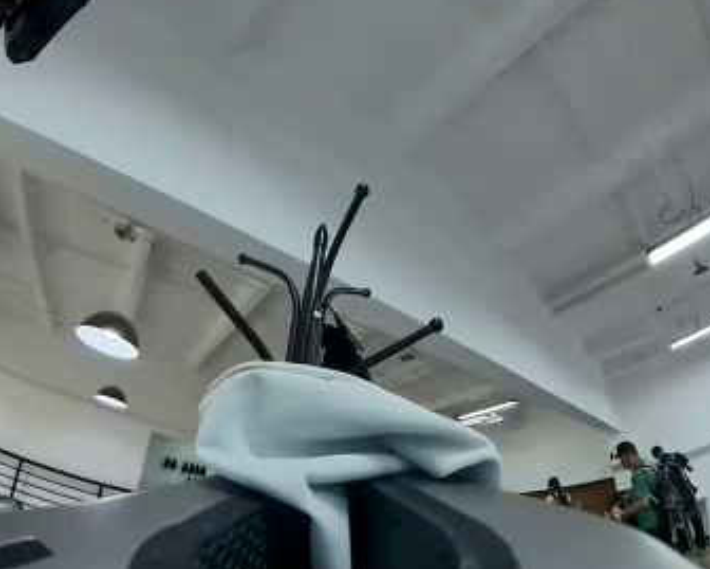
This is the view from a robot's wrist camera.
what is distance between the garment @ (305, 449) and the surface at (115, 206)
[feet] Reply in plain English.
4.4 feet
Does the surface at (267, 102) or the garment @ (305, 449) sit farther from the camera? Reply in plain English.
The surface at (267, 102) is the farther one.
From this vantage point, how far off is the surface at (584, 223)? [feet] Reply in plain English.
Somewhere near 9.4 feet.
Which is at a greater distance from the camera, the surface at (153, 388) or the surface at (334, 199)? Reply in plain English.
The more distant is the surface at (153, 388).
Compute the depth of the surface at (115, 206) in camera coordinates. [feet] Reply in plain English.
About 3.4 feet.
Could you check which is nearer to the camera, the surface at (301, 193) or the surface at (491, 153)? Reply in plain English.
Looks like the surface at (301, 193).
